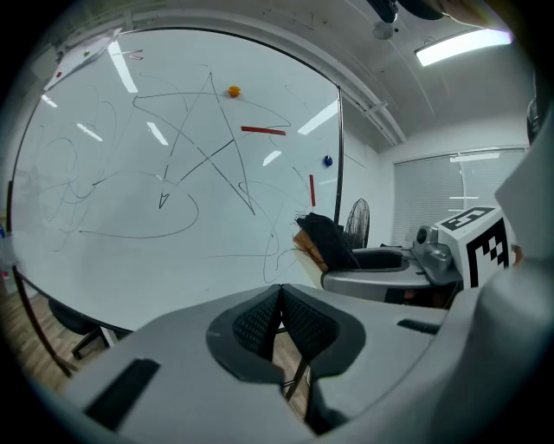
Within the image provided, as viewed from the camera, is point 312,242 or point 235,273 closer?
point 312,242

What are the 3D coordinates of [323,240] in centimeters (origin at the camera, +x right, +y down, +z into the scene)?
(4.4, 1.9, 12.1)

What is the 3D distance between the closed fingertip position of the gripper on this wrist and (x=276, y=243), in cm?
18.1

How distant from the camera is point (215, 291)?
9.42 inches

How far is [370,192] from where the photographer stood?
6.071 ft

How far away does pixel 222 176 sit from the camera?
23.2cm

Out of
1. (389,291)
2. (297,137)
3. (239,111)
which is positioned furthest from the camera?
(297,137)

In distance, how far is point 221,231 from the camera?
0.785 ft

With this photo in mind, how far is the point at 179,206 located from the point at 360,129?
8.729ft

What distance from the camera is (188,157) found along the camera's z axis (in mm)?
202

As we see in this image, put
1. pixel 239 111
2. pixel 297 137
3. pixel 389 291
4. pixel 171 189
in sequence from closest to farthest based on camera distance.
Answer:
1. pixel 389 291
2. pixel 171 189
3. pixel 239 111
4. pixel 297 137

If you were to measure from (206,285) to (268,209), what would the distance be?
0.676ft

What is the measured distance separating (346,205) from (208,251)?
1.737 m

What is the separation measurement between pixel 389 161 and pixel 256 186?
2.737m

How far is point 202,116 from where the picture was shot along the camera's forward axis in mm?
202

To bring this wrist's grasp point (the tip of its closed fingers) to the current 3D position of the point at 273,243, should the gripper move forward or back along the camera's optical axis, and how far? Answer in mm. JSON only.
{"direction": "forward", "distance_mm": 178}

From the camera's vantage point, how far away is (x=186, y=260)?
21.4 centimetres

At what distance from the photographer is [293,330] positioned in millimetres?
82

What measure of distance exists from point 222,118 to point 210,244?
26.0 cm

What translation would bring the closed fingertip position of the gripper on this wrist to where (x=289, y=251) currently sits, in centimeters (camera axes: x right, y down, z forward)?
(2.0, 2.0, 19.6)

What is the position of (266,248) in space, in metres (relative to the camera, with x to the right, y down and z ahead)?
(-0.025, 0.060, 0.281)

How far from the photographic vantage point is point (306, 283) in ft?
1.098

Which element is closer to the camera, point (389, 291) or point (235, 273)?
point (389, 291)

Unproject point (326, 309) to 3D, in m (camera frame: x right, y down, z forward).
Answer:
(0.027, 0.048, 0.061)

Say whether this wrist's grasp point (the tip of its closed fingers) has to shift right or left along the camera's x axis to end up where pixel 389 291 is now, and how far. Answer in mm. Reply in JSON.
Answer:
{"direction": "right", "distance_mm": 82}

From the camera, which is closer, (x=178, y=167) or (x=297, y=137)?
(x=178, y=167)

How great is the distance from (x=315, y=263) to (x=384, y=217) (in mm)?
2536
